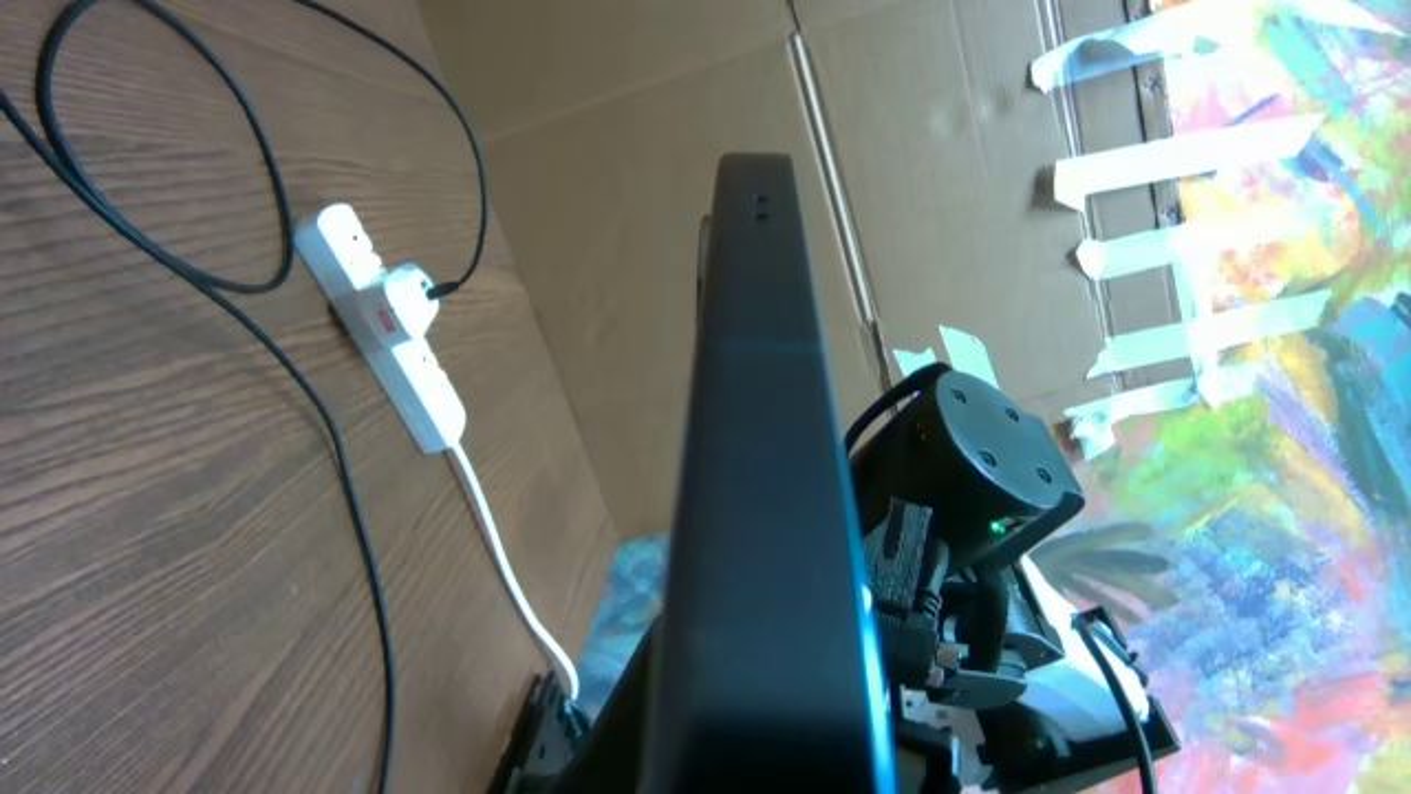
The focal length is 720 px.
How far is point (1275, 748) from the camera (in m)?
1.145
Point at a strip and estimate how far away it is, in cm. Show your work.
Location: (1226, 146)
Edge pixels: (1052, 188), (1307, 137)
Apparent size = √((1307 - 1052)² + (188 - 137)²) = 260 px
Actual size ≈ 32.3 cm
Depth = focal length × actual size / apparent size = 720 × 32.3 / 260 = 89.4 cm
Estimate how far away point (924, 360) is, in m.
0.999
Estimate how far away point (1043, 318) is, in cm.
97.8
